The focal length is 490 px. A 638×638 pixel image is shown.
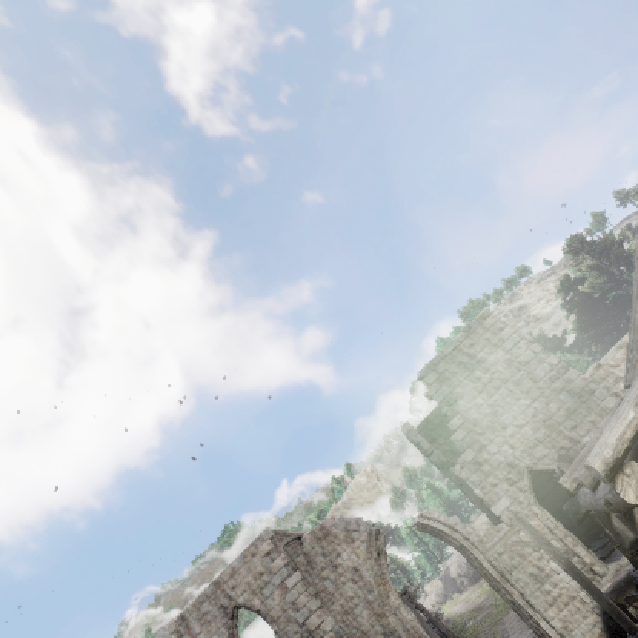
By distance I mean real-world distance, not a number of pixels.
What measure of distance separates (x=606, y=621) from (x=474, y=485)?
5768mm

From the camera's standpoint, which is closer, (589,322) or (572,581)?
(572,581)

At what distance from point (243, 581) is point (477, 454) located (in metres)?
10.7

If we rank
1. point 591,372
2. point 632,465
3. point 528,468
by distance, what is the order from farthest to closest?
point 591,372 > point 528,468 > point 632,465

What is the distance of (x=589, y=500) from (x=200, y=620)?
16.2 meters

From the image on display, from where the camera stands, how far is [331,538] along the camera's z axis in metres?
18.9

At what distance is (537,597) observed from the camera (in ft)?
52.1

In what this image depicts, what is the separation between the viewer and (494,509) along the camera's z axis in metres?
17.5

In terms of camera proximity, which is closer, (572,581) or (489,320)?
(572,581)

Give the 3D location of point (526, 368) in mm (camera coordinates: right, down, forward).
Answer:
(8235, 2089, 19577)

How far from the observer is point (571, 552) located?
1616 centimetres

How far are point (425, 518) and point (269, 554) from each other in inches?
253

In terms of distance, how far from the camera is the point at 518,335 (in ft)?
66.5

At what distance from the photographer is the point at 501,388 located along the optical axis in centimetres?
1952

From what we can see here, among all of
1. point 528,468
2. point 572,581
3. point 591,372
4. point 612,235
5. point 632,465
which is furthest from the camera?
point 612,235

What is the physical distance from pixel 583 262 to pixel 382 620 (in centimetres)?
4621

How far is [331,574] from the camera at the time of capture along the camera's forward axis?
59.9ft

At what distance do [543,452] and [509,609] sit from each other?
16299mm

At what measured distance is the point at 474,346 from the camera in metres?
20.7

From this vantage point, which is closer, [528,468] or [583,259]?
[528,468]

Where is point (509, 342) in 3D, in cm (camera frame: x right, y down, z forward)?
(776, 109, 2021)

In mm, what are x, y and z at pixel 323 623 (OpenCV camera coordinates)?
(187, 11406, 17088)

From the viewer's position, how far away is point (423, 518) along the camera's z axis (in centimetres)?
1807
